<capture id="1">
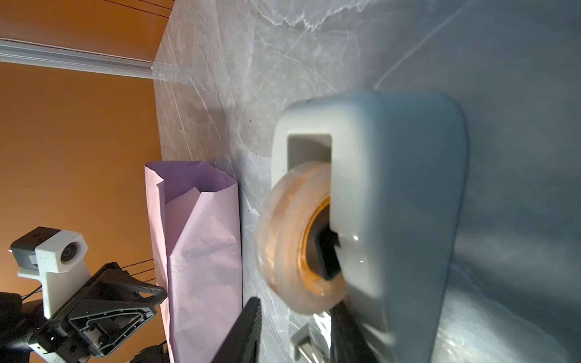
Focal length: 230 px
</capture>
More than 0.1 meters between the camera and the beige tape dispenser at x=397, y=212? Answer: No
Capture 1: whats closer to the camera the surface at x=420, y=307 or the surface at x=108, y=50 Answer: The surface at x=420, y=307
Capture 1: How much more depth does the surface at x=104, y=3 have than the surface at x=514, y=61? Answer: 0.369 meters
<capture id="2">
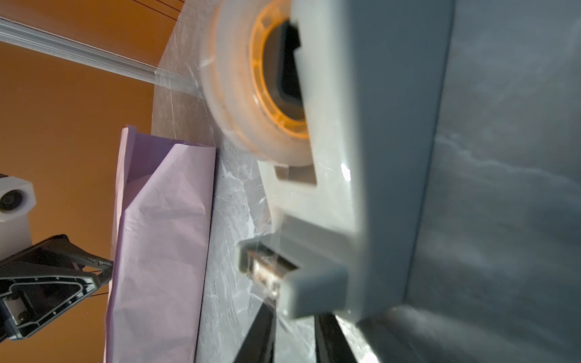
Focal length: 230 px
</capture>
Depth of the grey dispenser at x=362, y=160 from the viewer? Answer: 0.057 meters
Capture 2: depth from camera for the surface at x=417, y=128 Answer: 0.067 meters
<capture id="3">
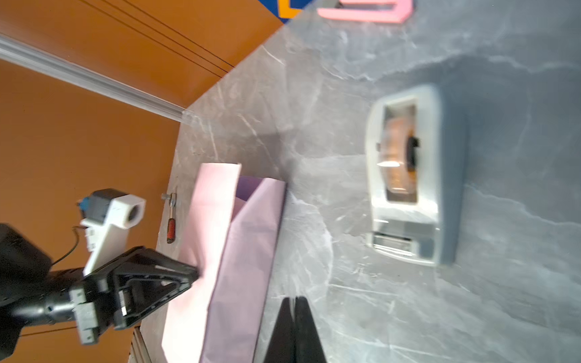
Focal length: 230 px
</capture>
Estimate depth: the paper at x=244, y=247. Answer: 0.268 meters
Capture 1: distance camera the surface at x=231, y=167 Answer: 0.266 meters
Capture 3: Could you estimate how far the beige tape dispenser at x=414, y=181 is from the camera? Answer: 0.150 meters
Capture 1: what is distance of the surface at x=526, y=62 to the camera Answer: 0.066 meters
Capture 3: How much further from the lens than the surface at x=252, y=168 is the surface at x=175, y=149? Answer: 0.468 meters
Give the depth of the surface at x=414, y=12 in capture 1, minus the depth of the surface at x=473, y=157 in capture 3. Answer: -0.073 meters
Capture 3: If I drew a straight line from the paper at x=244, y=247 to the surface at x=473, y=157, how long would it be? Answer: 0.233 meters
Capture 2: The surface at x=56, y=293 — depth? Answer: 0.227 meters
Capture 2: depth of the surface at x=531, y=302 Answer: 0.055 meters
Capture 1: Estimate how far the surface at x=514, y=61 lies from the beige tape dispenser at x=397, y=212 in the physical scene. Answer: 0.058 meters
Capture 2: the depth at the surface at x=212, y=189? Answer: 0.233 meters
